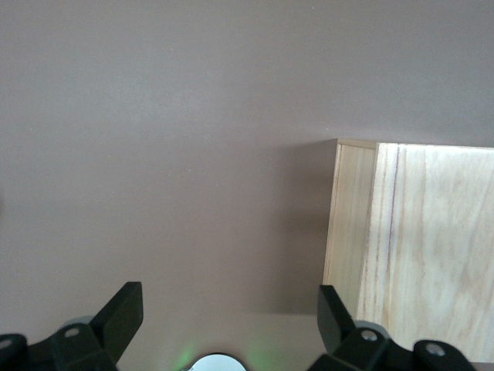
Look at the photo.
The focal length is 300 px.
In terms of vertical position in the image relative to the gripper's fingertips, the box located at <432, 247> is further up.
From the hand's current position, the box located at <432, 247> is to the right.
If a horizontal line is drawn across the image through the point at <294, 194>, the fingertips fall below it.
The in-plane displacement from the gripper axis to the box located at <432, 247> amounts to 28.5 centimetres right and 5.1 centimetres down.
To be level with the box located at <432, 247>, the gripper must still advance 27.9 centimetres.
